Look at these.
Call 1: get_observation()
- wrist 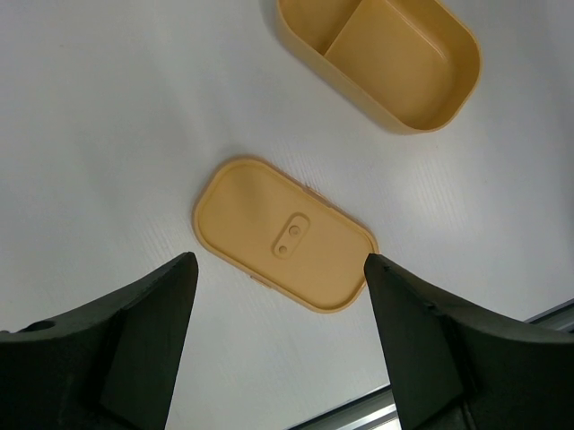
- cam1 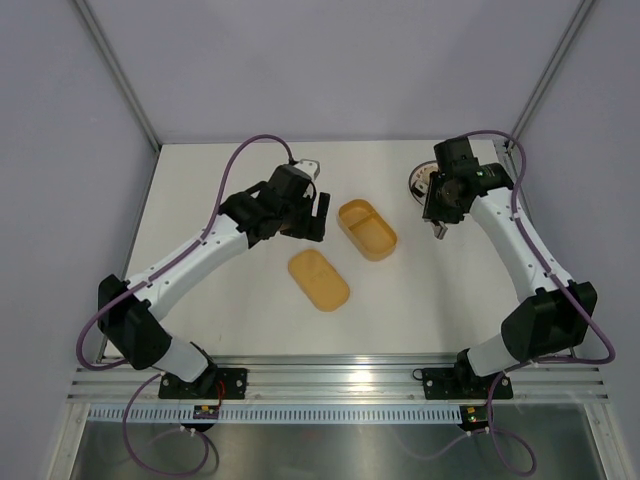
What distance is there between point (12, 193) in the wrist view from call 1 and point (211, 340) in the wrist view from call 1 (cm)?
Roughly 22.4 centimeters.
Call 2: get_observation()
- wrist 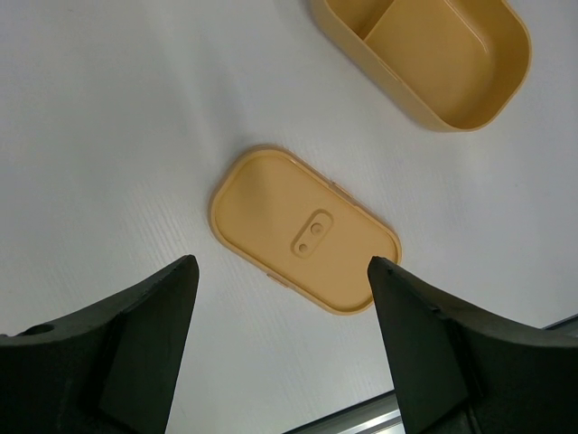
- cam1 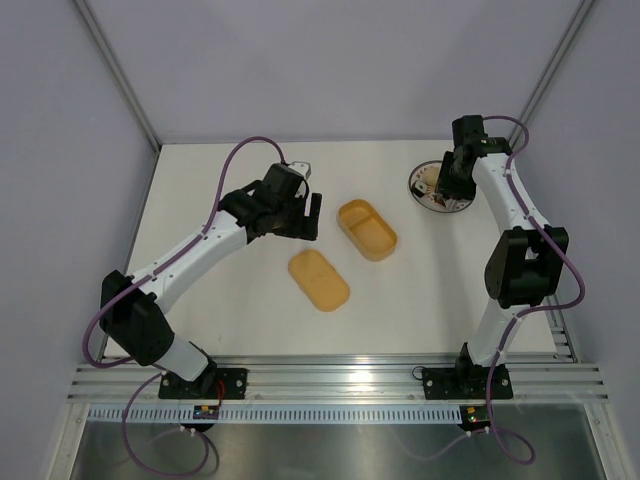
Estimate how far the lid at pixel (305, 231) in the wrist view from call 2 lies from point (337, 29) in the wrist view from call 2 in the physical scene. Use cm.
Approximately 16.6 centimeters.
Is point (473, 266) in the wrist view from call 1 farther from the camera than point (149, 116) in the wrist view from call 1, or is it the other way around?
Point (473, 266) in the wrist view from call 1.
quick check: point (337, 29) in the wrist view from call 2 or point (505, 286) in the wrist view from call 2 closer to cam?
Point (337, 29) in the wrist view from call 2 is closest.
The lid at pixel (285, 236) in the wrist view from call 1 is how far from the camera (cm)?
33.7 centimeters or so.
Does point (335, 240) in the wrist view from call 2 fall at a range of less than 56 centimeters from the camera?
Yep
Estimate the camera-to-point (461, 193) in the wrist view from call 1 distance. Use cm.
Depth: 36.4 centimeters.
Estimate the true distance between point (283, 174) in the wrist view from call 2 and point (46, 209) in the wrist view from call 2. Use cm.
Estimated: 19.8 centimeters.
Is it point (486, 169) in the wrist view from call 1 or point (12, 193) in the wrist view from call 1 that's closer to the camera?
Looks like point (12, 193) in the wrist view from call 1.
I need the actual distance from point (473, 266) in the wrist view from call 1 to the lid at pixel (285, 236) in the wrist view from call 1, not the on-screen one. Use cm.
I'd say 21.1 centimeters.
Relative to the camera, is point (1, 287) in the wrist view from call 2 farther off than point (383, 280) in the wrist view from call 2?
Yep
